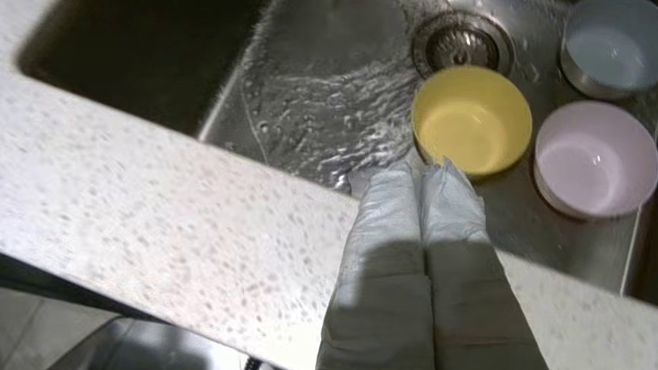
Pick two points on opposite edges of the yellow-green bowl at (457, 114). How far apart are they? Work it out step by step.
Actual size ≈ 12.3 cm
Opposite edges: (414, 97), (530, 144)
Size in the image = √((530 − 414)² + (144 − 97)²) = 125 px
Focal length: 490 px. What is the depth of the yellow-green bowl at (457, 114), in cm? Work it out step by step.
Distance = focal length × actual size ÷ size in the image = 490 × 12.3 ÷ 125 = 48.2 cm
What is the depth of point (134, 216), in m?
0.266
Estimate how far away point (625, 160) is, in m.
0.488
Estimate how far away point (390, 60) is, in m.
0.549
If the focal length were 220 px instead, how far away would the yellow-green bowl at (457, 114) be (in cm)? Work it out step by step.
Distance = focal length × actual size ÷ size in the image = 220 × 12.3 ÷ 125 = 21.6 cm
